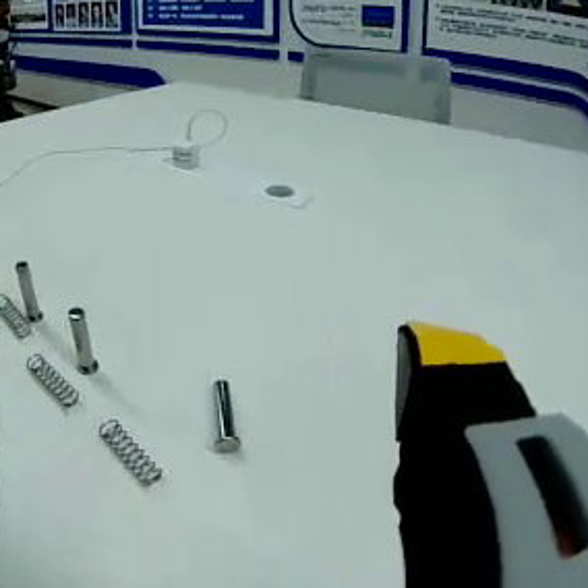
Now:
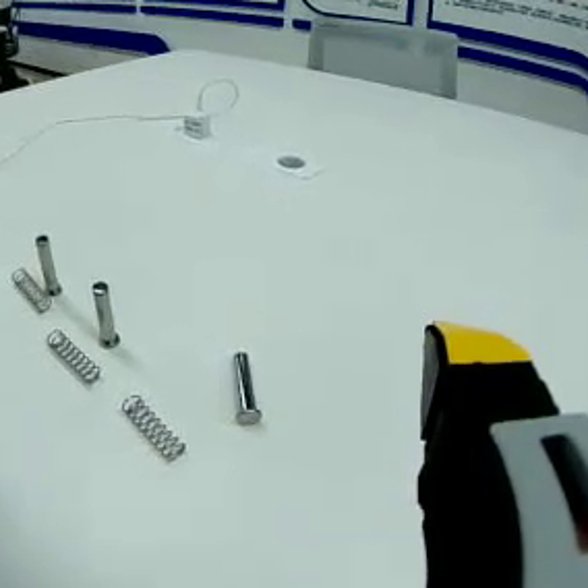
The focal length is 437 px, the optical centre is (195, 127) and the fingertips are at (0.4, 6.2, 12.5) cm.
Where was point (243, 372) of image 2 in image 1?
[222, 399]
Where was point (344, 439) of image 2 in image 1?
[327, 466]
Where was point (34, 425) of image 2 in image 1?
[11, 447]
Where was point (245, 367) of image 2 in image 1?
[225, 394]
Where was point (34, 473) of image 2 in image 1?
[9, 493]
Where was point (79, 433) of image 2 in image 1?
[58, 458]
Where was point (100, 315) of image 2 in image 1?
[77, 341]
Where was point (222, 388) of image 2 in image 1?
[201, 415]
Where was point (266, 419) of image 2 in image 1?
[245, 446]
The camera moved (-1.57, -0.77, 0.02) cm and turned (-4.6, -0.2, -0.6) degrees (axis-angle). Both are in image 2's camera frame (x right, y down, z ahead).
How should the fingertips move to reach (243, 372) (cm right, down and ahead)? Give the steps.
In image 1: (222, 399)
Lens distortion: too large to triangulate
Depth ≈ 27.3 cm
Right of the camera ≈ 3.3 cm
Down from the camera ≈ 17.3 cm
From the fingertips = (right, down, depth) − fingertips = (3.3, 17.3, 27.3) − (0.4, 6.2, 12.5) = (2.9, 11.1, 14.8) cm
Is that point where the fingertips would close? no
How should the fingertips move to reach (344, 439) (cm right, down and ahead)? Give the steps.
In image 1: (327, 466)
Lens distortion: too large to triangulate
Depth ≈ 21.7 cm
Right of the camera ≈ 9.6 cm
Down from the camera ≈ 20.2 cm
From the fingertips = (right, down, depth) − fingertips = (9.6, 20.2, 21.7) − (0.4, 6.2, 12.5) = (9.2, 14.0, 9.2) cm
Is that point where the fingertips would close? no
